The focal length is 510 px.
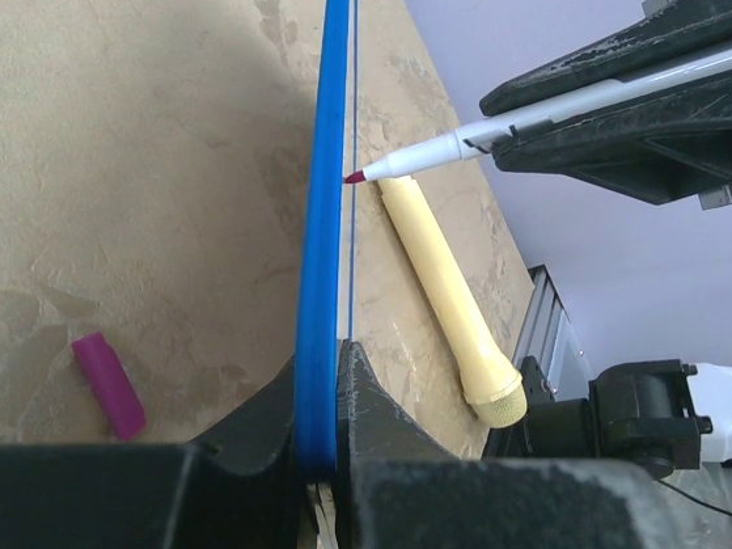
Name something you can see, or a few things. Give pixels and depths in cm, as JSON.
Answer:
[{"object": "marker", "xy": [511, 129], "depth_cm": 14.3}, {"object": "small purple cap", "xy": [109, 385], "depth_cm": 19.1}]

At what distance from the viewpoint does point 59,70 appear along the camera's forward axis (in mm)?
218

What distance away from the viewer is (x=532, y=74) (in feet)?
0.46

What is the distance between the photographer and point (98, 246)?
0.21 meters

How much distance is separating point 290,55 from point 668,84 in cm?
28.9

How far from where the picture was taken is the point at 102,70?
236mm

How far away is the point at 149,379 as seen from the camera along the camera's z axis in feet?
0.70

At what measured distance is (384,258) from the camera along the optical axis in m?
0.39

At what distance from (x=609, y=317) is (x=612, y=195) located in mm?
178

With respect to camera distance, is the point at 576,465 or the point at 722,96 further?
the point at 722,96

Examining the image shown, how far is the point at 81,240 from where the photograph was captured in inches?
8.09

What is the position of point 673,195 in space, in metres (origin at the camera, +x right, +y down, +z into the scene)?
(0.107, -0.027, 0.177)

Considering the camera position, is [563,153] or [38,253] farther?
[38,253]

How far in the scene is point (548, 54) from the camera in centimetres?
59.3

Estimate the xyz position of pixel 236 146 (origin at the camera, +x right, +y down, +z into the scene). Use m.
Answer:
(-0.075, -0.074, 0.294)

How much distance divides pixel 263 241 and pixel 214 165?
0.05 meters

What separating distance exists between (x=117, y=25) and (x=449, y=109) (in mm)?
431

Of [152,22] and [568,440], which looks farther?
[568,440]
